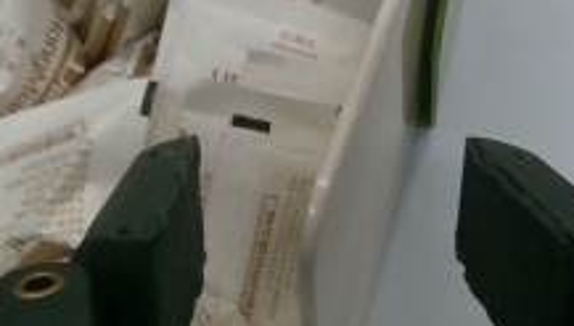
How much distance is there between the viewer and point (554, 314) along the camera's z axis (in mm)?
72

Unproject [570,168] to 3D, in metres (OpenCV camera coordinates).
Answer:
(0.098, 0.002, 0.200)

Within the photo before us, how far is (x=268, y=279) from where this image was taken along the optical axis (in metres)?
0.134

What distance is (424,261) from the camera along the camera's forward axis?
0.186m

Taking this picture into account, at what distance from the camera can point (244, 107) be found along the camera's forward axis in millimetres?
131

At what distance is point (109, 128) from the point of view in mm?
135

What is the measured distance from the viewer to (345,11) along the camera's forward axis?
16.0 centimetres

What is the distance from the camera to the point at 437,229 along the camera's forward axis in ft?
0.631

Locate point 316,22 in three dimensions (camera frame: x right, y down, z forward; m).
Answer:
(0.008, -0.037, 0.152)

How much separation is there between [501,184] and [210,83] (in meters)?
0.076

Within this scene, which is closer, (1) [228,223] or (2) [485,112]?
(1) [228,223]

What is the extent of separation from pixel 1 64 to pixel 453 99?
6.29 inches

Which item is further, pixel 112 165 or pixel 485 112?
pixel 485 112

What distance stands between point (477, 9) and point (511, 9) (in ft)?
0.048

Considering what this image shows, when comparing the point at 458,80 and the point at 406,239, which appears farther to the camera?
the point at 458,80

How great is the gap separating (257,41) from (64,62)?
0.069m

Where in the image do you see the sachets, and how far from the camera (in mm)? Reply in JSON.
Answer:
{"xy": [255, 54], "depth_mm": 144}

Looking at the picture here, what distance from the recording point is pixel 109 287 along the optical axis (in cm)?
7.1
